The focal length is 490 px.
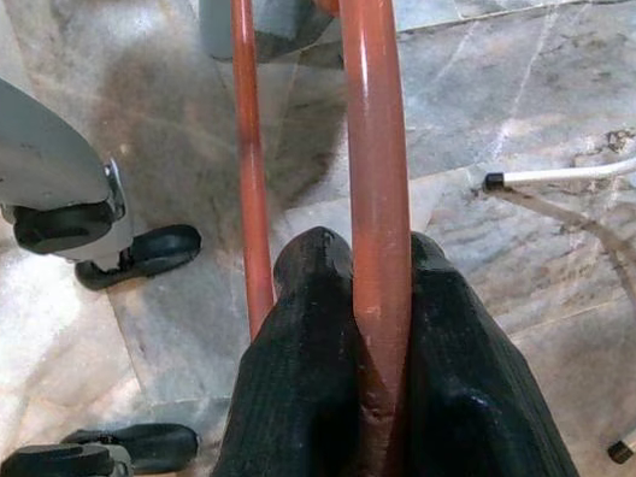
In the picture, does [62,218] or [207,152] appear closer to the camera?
[62,218]

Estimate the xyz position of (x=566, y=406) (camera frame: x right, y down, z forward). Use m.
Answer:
(0.398, 0.269, 0.767)

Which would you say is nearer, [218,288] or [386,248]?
[386,248]

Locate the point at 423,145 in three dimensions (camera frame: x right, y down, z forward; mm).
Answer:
(185, -164, 856)

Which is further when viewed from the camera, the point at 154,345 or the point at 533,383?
the point at 154,345

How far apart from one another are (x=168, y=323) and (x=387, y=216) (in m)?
0.731

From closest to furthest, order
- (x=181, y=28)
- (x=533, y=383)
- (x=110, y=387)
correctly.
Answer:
(x=533, y=383) → (x=110, y=387) → (x=181, y=28)

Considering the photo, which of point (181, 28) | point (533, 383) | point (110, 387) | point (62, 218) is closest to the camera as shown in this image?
point (533, 383)

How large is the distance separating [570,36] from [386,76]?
1049mm

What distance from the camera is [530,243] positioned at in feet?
2.721

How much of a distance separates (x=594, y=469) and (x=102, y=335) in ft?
2.578

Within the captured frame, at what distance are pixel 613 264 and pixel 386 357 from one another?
0.919m

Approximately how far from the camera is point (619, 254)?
837 mm

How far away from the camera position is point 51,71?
0.840 meters

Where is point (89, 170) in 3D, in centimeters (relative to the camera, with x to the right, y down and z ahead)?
(-18.8, -5.6, 40.4)

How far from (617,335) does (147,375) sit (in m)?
0.761

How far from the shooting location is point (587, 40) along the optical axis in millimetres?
934

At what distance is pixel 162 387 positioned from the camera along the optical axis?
723 mm

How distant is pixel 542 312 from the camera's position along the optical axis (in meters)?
0.802

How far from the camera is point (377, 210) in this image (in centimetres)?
6.9

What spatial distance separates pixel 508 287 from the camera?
80.9cm

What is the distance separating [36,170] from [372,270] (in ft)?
1.101

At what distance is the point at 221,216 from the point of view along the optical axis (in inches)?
31.21
